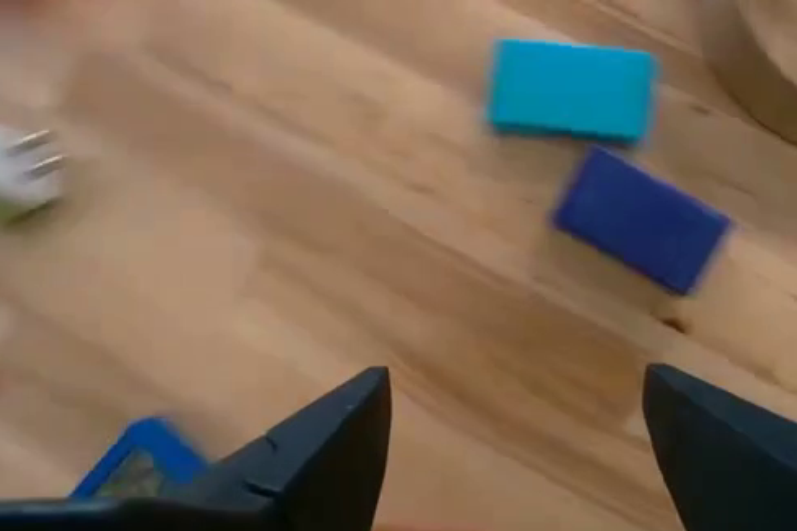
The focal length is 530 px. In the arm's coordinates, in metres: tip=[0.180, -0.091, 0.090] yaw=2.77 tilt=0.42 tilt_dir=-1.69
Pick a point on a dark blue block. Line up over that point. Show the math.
Dark blue block: pixel (641, 219)
Spot straight below the gripper: (532, 351)
Gap right in the picture ~ 0.041 m
Gap up in the picture ~ 0.051 m
Picture right, in the arm's axes = (cos(yaw), sin(yaw)) = (cos(2.77), sin(2.77)) = (-0.932, 0.363)
Picture up, in the arm's axes = (-sin(yaw), cos(yaw)) = (-0.363, -0.932)
Move = gap right * picture right + gap up * picture up = 0.041 * (-0.932, 0.363) + 0.051 * (-0.363, -0.932) = (-0.057, -0.033) m
Goal = tip + move = (0.180, -0.091) + (-0.057, -0.033) = (0.123, -0.124) m
Length of the move = sqrt((-0.057)**2 + (-0.033)**2) = 0.066 m
Lined up to begin with (within 0.02 m)? 0.066 >= 0.02, so no
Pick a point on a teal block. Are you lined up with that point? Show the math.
Teal block: pixel (574, 87)
Spot straight below the gripper: (532, 351)
Gap right in the picture ~ 0.016 m
Gap up in the picture ~ 0.102 m
Picture right, in the arm's axes = (cos(yaw), sin(yaw)) = (cos(2.77), sin(2.77)) = (-0.932, 0.363)
Picture up, in the arm's axes = (-sin(yaw), cos(yaw)) = (-0.363, -0.932)
Move = gap right * picture right + gap up * picture up = 0.016 * (-0.932, 0.363) + 0.102 * (-0.363, -0.932) = (-0.052, -0.089) m
Goal = tip + move = (0.180, -0.091) + (-0.052, -0.089) = (0.128, -0.180) m
Length of the move = sqrt((-0.052)**2 + (-0.089)**2) = 0.103 m
Lined up (within 0.02 m)? 0.103 >= 0.02, so no
